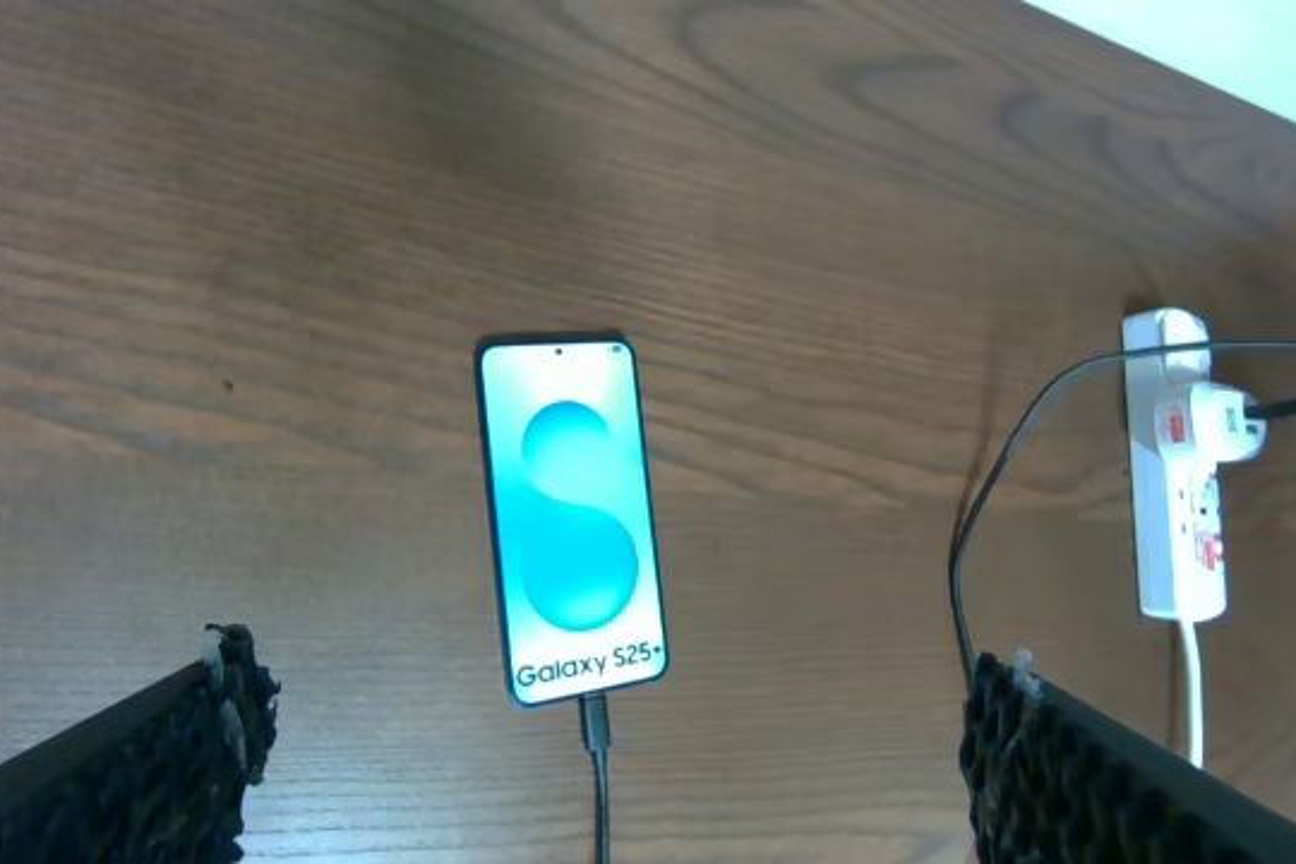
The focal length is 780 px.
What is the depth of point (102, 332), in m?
0.29
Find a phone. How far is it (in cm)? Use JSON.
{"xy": [560, 416], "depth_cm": 34.7}
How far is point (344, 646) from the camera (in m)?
0.31
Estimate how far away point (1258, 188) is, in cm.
62.4
